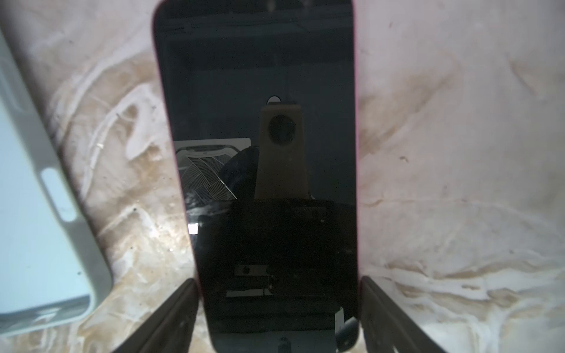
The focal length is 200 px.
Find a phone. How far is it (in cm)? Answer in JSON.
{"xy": [257, 63], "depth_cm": 7.9}
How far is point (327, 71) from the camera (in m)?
0.080
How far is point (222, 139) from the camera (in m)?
0.084
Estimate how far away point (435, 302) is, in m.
0.098
